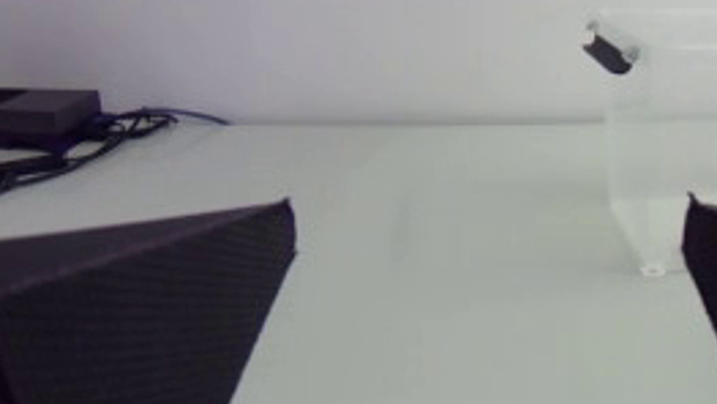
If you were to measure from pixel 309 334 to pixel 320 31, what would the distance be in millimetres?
479

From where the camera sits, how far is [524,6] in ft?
2.359

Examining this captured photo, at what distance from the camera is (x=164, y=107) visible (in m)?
0.876

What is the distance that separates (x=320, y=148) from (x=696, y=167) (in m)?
0.461

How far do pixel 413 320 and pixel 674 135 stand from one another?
21.9 cm

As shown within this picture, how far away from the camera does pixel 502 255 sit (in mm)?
488

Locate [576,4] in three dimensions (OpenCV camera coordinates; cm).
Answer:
(27.0, -24.3, 70.5)

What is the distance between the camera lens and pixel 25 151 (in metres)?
0.769

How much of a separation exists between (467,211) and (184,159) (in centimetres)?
35.9

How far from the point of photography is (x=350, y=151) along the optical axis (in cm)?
73.4

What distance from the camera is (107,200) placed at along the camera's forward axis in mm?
624

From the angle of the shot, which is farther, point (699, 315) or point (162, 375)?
point (699, 315)

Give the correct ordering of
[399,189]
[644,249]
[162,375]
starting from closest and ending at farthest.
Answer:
1. [162,375]
2. [644,249]
3. [399,189]

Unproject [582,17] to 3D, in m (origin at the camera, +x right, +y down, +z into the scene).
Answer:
(0.279, -0.227, 0.712)

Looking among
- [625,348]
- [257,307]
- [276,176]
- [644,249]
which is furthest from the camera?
[276,176]

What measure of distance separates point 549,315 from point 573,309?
18 mm

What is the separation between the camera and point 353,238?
20.96 inches

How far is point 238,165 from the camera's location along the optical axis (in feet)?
2.334

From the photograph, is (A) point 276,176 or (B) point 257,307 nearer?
(B) point 257,307

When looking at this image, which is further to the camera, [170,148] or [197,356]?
[170,148]

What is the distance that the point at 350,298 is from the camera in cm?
45.0

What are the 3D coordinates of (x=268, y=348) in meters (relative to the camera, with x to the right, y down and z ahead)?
(-0.061, 0.098, 0.403)

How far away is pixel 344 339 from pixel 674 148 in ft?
0.848
